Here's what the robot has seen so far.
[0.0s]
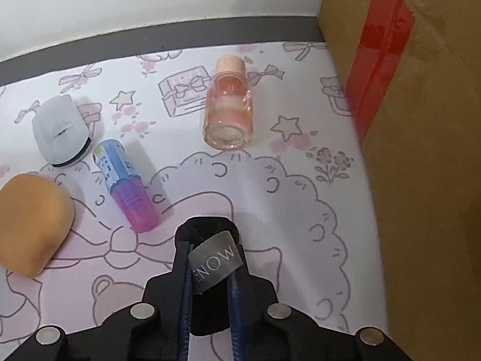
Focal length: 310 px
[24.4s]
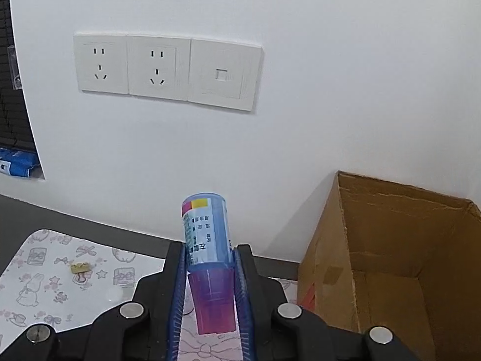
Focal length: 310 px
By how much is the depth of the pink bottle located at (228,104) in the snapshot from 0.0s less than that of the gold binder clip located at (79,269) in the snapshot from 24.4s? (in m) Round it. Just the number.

0.33

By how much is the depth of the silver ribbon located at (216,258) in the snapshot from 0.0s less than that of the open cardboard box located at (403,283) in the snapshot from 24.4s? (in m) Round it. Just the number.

0.37

